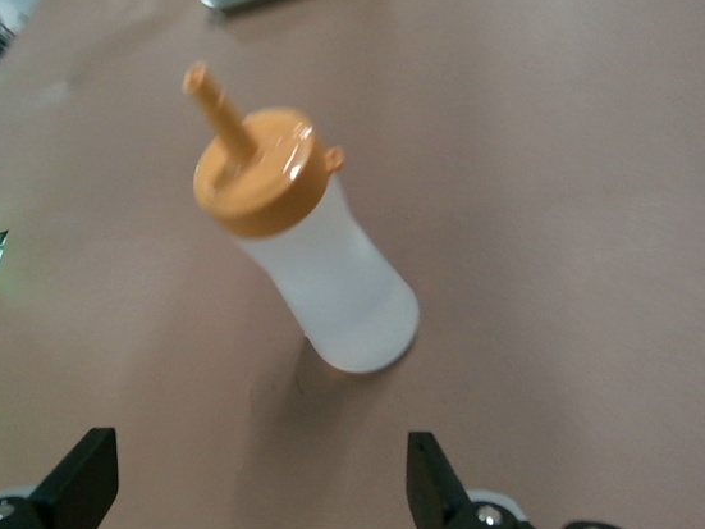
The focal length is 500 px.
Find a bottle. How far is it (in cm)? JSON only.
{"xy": [265, 182], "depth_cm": 18.1}
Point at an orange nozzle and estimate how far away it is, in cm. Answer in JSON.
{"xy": [200, 85], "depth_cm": 15.5}
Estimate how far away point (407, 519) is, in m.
0.247
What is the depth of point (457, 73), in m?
0.393
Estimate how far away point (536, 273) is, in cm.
28.5
